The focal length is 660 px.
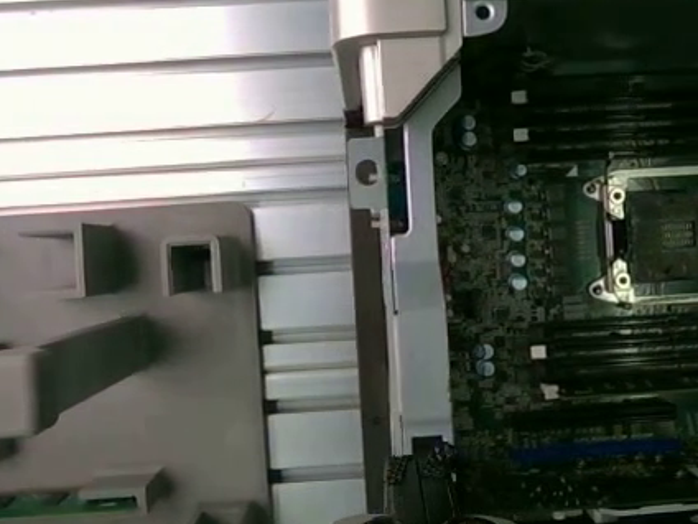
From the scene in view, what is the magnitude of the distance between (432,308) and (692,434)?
234mm

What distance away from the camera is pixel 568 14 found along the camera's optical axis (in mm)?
228

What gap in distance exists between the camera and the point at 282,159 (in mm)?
378

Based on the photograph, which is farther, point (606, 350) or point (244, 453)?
point (244, 453)

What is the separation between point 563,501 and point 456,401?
8.0cm

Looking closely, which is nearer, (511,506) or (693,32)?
(693,32)

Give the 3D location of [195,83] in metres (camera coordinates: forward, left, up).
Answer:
(0.377, 0.089, 0.104)

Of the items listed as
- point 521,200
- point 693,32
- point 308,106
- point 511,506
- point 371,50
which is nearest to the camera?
point 371,50

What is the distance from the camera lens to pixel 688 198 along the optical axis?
350 millimetres

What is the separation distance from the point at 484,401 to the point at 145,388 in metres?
0.191

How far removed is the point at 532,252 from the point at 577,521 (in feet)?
0.447

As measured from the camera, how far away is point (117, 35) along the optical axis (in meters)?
0.378

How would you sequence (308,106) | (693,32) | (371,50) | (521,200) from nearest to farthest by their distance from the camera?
(371,50) < (693,32) < (521,200) < (308,106)

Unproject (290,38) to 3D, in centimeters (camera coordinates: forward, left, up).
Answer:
(37.4, 3.4, 13.0)

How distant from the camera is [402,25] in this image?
8.08 inches

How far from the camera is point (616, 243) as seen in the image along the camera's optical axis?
1.151ft

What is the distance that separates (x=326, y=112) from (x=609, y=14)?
180 millimetres

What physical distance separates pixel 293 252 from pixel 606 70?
201mm

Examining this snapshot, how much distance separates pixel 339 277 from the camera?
0.378m

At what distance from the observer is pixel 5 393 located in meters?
0.238

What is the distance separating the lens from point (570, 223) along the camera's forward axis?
0.353 m

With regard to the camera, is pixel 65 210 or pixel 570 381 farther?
pixel 65 210

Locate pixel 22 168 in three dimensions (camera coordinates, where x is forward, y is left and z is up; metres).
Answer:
(0.383, 0.189, 0.054)
